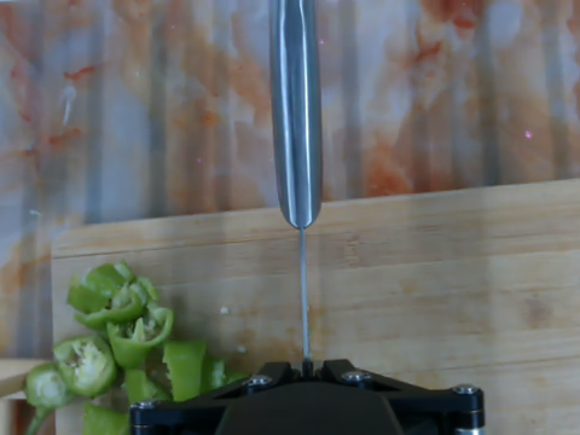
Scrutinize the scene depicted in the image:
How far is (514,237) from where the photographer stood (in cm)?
29.5

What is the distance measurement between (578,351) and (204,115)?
253 mm

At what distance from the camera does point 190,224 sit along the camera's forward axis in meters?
0.318

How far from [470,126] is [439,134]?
0.063 ft

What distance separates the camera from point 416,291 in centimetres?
29.7

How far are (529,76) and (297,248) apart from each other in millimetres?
172

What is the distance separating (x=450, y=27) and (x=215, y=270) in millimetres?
204

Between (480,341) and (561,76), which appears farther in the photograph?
(561,76)

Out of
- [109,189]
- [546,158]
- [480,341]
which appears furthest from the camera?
[109,189]

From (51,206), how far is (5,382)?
0.108 m

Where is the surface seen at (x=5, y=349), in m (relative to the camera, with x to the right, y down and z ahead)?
(-0.171, 0.080, 0.336)

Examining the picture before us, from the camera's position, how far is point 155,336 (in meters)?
0.296

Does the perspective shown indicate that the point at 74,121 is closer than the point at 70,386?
No

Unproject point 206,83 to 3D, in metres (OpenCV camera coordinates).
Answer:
(-0.053, -0.084, 0.346)

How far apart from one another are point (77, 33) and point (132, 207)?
0.399 feet

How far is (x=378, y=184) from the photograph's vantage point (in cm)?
32.4

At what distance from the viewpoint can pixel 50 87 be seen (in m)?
0.358

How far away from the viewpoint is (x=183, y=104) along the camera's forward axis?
34.6 centimetres

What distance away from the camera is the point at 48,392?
301 millimetres

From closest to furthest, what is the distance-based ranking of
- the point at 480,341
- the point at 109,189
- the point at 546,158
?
1. the point at 480,341
2. the point at 546,158
3. the point at 109,189

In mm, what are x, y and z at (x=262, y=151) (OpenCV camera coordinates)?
(-17, -40, 336)

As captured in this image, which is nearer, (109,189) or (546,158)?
(546,158)

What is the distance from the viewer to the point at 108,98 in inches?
13.88
